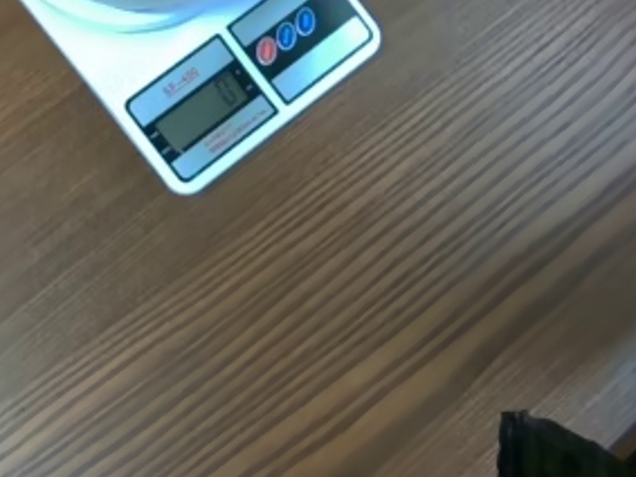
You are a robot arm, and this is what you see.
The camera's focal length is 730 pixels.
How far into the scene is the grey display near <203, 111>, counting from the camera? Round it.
39 cm
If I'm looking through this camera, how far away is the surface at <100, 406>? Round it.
38 cm
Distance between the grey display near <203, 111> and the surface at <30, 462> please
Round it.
21 cm
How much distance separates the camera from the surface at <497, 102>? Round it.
46 cm
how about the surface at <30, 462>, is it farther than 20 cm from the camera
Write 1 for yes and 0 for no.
1
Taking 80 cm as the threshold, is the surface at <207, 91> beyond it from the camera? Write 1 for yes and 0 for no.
0
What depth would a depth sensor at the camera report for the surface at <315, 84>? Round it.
41 cm
